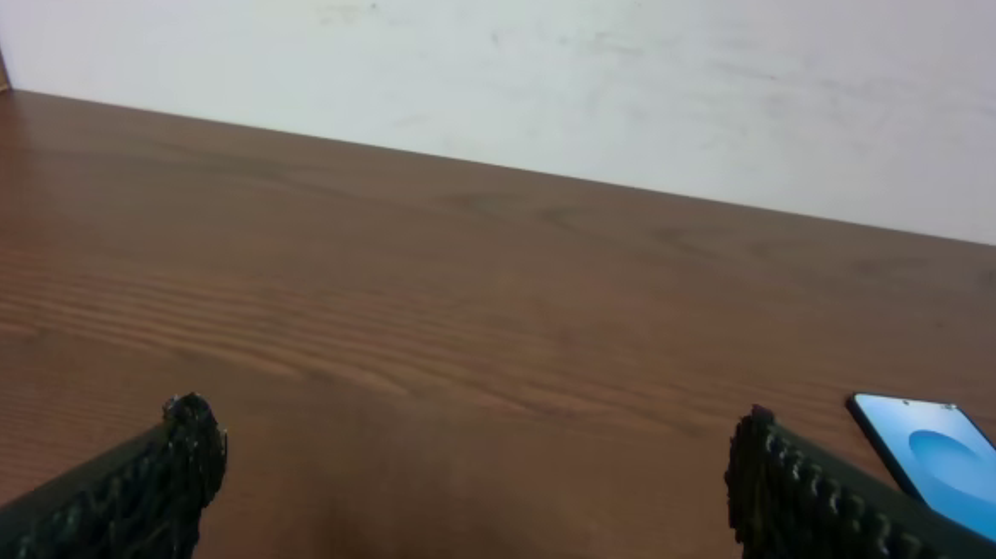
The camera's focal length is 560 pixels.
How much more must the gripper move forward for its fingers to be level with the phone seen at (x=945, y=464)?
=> around 6.5 inches
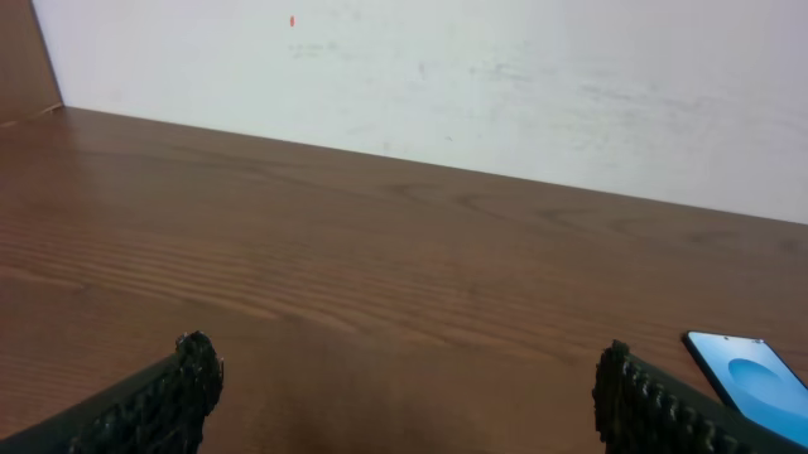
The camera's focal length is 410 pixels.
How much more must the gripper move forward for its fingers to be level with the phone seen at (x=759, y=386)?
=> around 6.4 inches
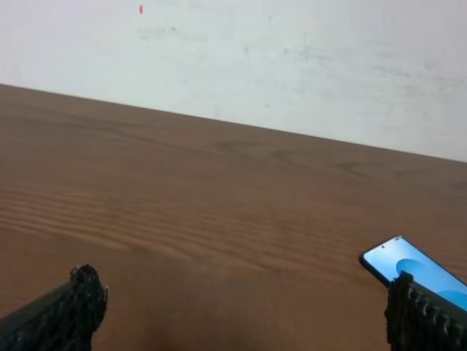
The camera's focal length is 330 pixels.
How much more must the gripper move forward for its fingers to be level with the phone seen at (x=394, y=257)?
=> around 8.4 inches
